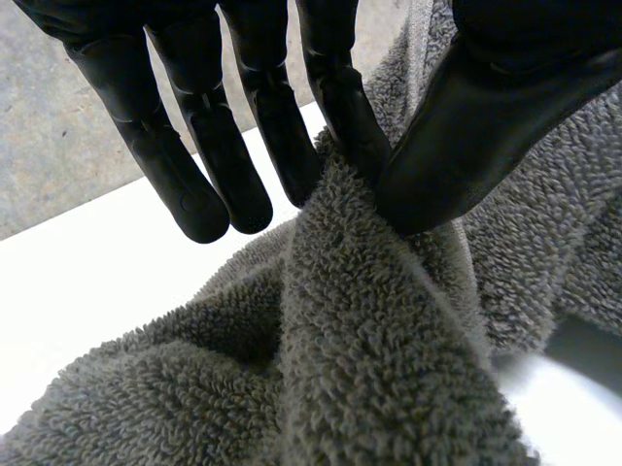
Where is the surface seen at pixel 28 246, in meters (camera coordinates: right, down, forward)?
(-0.355, 0.012, 0.474)

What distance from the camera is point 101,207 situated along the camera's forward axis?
513mm

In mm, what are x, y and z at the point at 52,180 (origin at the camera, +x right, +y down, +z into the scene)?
(-375, -81, 547)

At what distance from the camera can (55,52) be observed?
504 mm

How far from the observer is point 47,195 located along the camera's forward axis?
549mm

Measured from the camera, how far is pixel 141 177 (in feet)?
1.975

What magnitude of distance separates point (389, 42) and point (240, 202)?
71.5 centimetres

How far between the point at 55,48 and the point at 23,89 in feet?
0.229

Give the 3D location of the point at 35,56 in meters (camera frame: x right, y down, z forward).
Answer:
(-0.362, -0.236, 0.496)

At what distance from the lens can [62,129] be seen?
0.533 metres

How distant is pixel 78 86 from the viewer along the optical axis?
1.729 ft

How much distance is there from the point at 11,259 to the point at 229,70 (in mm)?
408

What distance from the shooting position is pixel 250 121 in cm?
65.7

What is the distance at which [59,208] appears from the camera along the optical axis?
56.2 cm

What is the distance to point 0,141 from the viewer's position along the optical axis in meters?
0.506
